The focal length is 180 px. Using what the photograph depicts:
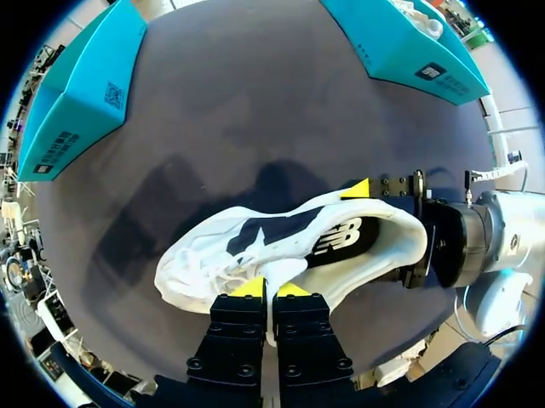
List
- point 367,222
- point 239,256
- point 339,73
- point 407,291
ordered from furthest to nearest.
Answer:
point 407,291, point 339,73, point 367,222, point 239,256

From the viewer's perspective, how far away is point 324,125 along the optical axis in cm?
21.1

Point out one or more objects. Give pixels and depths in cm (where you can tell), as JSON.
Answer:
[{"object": "tongue", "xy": [270, 277]}, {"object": "dark insole", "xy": [341, 243], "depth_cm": 18.6}]

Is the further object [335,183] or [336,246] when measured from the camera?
[335,183]

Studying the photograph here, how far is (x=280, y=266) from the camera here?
4.73 inches

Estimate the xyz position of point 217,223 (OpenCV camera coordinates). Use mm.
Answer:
(-54, 15, 178)

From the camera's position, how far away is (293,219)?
0.469ft

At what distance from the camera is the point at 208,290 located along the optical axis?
0.137 meters

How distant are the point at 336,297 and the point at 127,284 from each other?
32.4 cm

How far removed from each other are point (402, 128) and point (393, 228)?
18.9 centimetres

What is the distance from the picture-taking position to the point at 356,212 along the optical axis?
12.6 cm

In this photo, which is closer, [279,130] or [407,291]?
[279,130]

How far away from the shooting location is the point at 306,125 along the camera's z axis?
0.689ft

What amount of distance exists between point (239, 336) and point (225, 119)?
0.225 meters

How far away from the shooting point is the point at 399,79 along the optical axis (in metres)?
0.191

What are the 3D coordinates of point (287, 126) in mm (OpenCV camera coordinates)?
(21, -103, 209)

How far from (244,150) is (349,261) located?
0.589 ft

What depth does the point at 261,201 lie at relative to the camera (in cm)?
21.7
